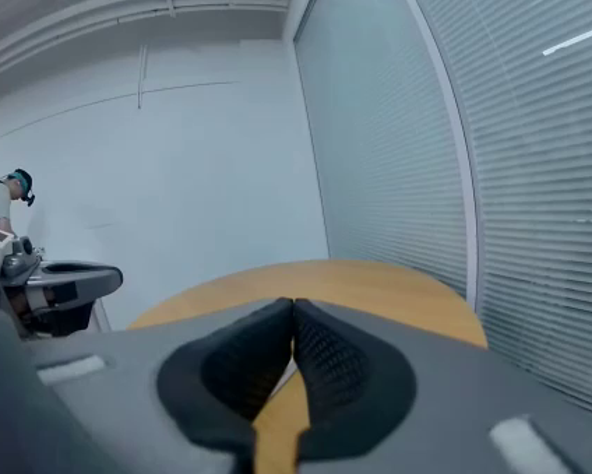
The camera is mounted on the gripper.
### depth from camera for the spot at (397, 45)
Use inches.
20.9in

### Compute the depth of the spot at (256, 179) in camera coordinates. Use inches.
62.4in

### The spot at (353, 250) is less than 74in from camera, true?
Yes

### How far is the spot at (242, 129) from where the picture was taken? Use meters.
1.516m

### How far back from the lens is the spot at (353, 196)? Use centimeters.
111.8cm

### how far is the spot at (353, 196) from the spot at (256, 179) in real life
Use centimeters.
81.8cm

